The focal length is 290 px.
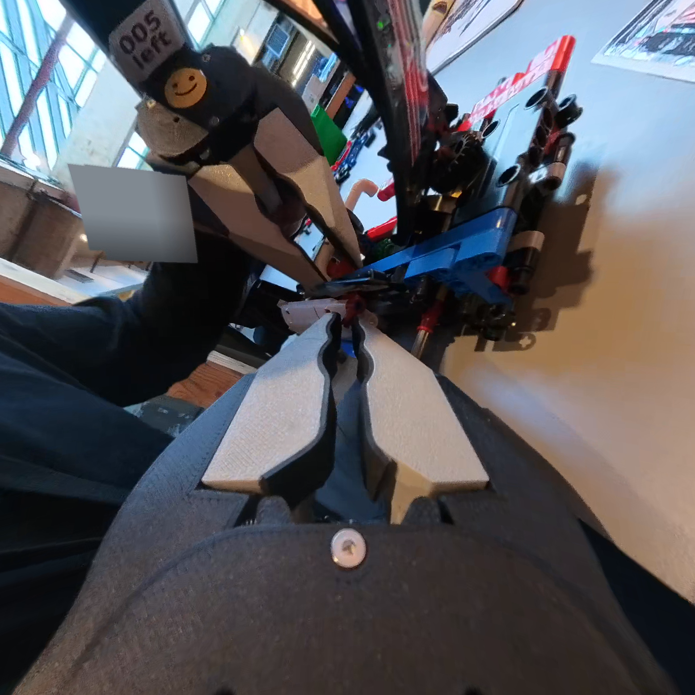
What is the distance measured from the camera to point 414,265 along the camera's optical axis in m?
0.113

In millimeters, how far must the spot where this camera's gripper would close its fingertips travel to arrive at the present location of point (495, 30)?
351

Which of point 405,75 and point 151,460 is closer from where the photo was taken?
point 405,75

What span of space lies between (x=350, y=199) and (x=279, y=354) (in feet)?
0.627

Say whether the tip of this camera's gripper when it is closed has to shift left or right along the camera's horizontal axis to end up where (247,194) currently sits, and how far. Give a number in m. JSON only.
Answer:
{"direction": "left", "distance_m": 0.054}

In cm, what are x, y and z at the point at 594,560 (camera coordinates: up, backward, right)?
(-3.8, -5.2, 4.4)

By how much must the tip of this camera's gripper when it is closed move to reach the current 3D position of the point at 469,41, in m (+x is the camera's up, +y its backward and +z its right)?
(0.319, -0.164, 0.133)

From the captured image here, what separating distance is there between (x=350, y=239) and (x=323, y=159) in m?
0.047

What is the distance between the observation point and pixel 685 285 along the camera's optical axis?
0.082 meters

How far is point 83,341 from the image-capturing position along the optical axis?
1.040 feet

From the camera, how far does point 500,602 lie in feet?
0.144

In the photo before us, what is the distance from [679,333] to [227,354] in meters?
1.494

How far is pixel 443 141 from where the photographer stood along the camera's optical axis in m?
0.112

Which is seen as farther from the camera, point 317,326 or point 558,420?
point 317,326

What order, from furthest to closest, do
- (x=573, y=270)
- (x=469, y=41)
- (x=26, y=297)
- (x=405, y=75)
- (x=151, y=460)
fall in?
(x=26, y=297), (x=469, y=41), (x=151, y=460), (x=573, y=270), (x=405, y=75)

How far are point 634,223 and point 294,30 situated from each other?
6669 mm

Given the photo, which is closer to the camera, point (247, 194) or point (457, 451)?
point (457, 451)

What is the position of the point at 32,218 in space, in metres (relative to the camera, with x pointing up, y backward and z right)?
(1.750, -3.966, -4.290)

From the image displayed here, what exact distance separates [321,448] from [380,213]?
0.943 ft

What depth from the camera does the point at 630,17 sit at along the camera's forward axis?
0.144 m

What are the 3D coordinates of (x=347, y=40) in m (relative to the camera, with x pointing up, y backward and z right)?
(0.077, -0.073, 0.000)

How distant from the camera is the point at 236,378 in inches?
44.07

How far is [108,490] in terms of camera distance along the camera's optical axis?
211 mm

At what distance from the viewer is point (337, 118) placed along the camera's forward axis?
3.268ft

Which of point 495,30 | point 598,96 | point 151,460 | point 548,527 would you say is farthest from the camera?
point 495,30

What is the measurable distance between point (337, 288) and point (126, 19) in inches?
6.22

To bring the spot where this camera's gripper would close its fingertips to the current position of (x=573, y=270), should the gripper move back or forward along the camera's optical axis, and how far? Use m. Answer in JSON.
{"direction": "back", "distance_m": 0.042}
